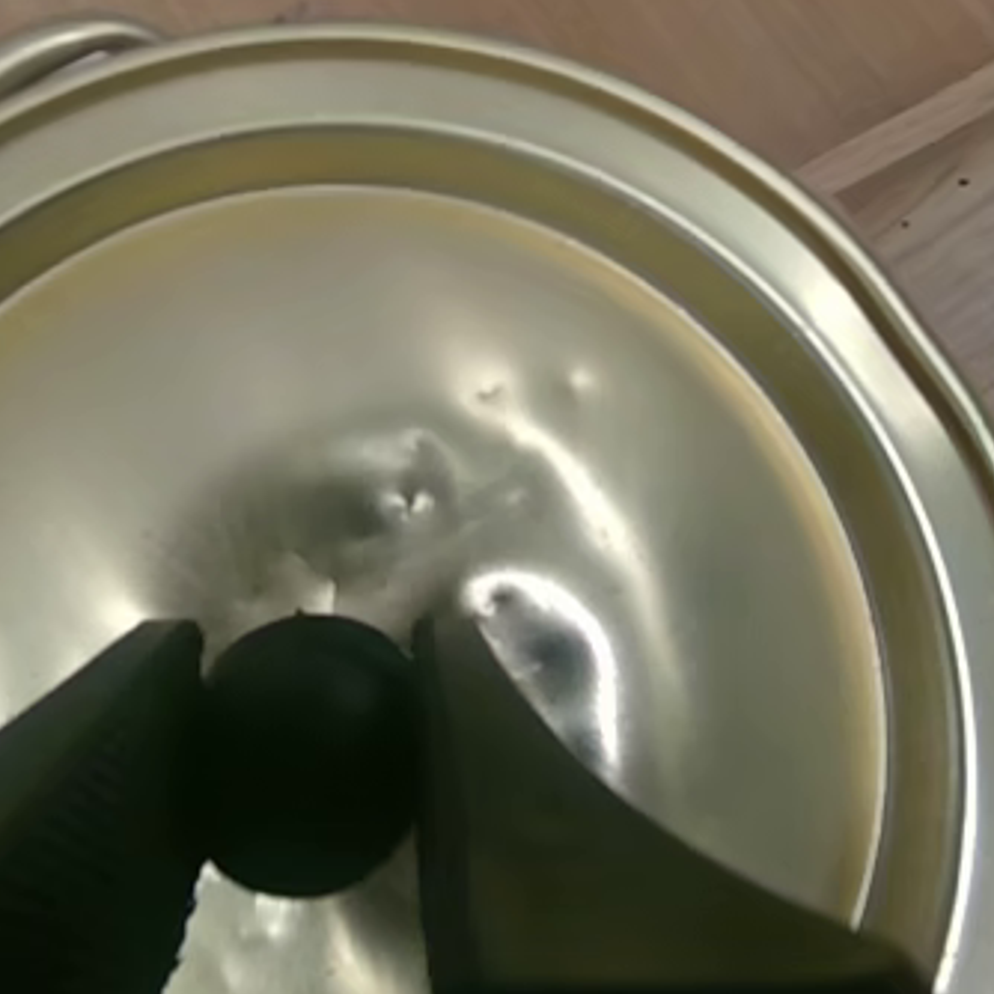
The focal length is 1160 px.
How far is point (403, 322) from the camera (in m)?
0.147
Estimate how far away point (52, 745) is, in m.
0.091
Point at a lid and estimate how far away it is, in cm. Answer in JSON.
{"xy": [352, 385], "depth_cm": 14.7}
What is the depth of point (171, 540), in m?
0.145
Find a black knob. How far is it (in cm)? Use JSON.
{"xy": [308, 766], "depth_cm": 11.6}
